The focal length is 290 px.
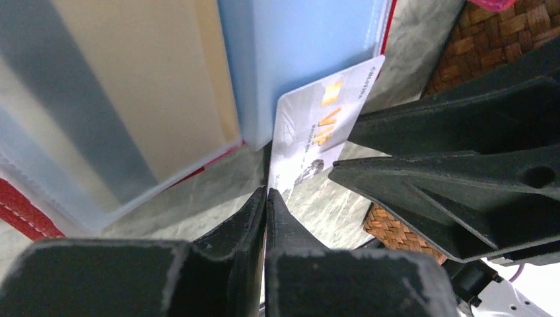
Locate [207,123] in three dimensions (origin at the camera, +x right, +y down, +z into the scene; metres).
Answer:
(-0.024, -0.012, 0.096)

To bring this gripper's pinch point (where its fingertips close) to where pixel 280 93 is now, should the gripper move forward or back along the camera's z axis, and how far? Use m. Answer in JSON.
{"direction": "back", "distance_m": 0.046}

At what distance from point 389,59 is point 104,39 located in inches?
5.55

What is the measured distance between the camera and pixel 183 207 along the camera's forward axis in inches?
5.09

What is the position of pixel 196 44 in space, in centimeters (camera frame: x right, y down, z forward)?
(-2.3, -3.2, 7.8)

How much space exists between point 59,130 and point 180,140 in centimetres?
3.3

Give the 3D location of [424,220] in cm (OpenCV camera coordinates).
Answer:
(7.6, 3.1, 14.8)

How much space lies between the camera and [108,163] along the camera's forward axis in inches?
3.30

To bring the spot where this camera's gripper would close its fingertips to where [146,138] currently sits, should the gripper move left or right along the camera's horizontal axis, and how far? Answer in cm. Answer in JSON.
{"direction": "left", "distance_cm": 3.4}

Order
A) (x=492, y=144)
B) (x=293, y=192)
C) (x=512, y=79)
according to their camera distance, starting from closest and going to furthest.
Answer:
(x=512, y=79), (x=492, y=144), (x=293, y=192)

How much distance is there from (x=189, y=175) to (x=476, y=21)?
0.186 metres

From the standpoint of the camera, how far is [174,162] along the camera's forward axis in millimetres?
98

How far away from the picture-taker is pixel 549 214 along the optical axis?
11.1cm

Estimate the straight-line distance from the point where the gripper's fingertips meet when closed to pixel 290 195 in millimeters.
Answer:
34

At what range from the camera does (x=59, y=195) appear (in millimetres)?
80

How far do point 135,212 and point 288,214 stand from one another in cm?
6.2

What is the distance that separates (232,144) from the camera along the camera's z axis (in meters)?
0.110

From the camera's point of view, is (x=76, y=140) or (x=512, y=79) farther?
(x=512, y=79)

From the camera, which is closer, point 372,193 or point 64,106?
point 64,106

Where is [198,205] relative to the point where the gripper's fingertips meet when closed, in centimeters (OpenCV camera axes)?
(-3.2, 0.4, -1.5)

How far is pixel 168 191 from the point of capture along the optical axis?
0.118 metres

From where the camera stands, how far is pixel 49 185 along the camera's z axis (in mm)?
76

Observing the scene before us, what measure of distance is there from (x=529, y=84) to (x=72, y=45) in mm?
159

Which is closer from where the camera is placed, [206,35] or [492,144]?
[206,35]

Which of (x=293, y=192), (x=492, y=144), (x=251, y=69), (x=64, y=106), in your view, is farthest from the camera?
(x=293, y=192)

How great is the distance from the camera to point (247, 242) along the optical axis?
8.0cm
